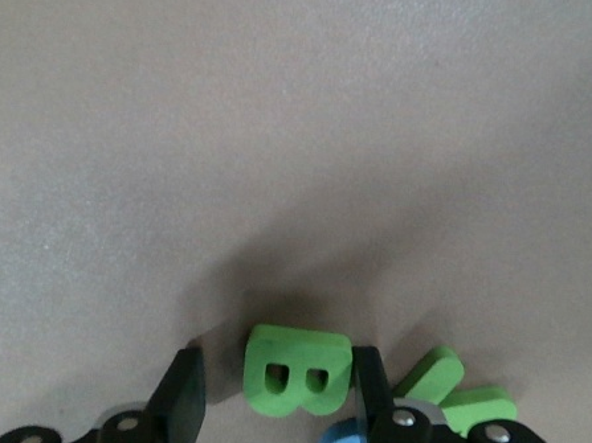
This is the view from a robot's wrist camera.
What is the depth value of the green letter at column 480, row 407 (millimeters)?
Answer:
149 mm
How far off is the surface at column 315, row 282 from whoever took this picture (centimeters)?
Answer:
15.3 cm
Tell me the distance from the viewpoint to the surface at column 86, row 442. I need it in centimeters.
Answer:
12.0 cm
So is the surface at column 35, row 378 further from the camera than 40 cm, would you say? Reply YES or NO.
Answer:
NO
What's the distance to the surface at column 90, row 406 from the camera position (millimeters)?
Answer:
168 mm
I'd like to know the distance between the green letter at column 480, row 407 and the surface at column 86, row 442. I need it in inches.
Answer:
4.1 in
